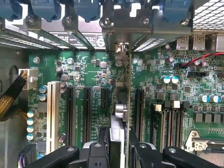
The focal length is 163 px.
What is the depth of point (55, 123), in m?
0.190
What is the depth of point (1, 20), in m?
0.089
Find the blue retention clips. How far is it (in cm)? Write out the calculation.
Pixel: (85, 0)
Endpoints: (74, 3), (99, 2)
Size in the image = √((99 − 74)² + (3 − 2)²) = 25 px
Actual size ≈ 1.2 cm
Distance from the camera = focal length × actual size ÷ size in the image = 163 × 1.2 ÷ 25 = 7.8 cm
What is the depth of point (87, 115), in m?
0.196
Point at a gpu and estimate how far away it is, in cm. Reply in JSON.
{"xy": [119, 109], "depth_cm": 13.5}
